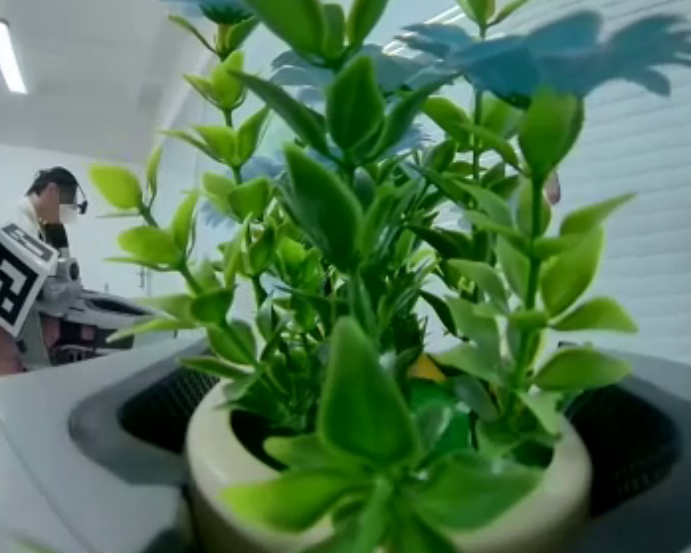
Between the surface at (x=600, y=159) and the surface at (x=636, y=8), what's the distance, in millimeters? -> 178 millimeters
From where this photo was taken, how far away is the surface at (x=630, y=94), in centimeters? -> 17.6 centimeters
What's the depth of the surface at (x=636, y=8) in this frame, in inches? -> 5.3 inches
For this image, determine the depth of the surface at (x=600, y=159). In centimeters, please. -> 21.6 centimeters
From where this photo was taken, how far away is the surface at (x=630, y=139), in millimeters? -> 189 millimeters
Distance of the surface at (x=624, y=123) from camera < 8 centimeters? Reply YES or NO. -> NO
